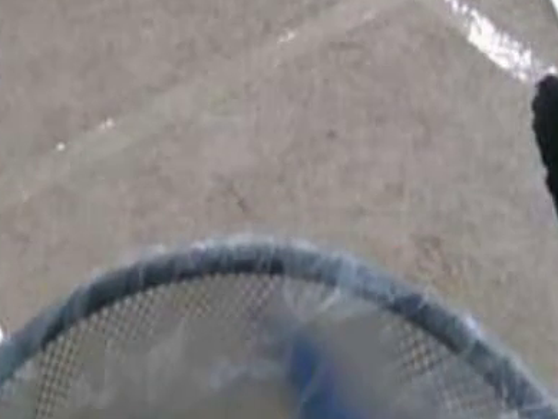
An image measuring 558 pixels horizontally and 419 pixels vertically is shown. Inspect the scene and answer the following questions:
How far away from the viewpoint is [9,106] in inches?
29.54

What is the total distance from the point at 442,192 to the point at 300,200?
0.427ft

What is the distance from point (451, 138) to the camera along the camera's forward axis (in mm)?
712

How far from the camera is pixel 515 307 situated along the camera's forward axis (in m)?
0.596

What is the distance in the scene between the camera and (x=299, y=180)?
0.681 m

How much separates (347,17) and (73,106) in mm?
329

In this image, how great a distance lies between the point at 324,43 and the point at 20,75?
0.352m

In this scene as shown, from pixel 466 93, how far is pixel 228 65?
0.838ft

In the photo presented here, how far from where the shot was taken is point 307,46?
0.805m

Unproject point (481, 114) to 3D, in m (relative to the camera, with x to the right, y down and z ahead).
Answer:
(0.204, -0.075, 0.734)

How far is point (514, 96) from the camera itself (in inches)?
29.47

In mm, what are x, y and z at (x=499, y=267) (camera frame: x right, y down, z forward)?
(183, 34, 619)

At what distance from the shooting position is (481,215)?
2.143 feet

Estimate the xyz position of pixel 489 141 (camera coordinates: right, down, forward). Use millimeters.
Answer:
(204, -52, 708)

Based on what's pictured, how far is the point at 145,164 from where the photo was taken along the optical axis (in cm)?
69.3

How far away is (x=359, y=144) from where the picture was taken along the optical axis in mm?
710
